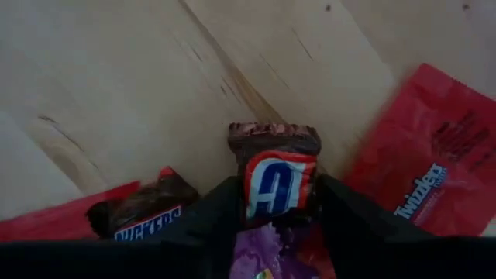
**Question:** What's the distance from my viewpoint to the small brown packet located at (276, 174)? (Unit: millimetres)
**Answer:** 93 mm

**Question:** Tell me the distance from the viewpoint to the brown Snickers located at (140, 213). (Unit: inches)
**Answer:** 4.2 in

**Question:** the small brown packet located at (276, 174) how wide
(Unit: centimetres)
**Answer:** 2.9 cm

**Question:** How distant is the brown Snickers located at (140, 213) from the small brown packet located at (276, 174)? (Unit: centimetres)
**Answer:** 6.0 cm

